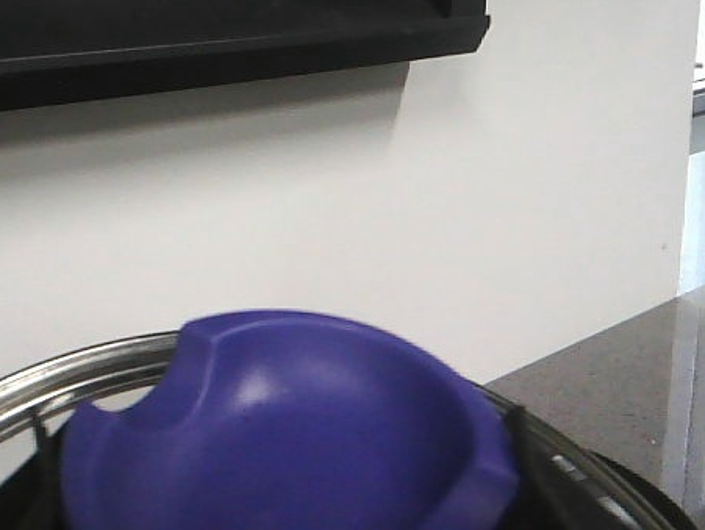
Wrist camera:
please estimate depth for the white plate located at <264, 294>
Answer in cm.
This photo doesn't show any white plate.

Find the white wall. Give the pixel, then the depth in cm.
<266, 205>, 50.6 centimeters

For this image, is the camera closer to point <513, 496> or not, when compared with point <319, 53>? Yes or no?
yes

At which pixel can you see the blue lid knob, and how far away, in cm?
<282, 493>, 10.6 centimeters

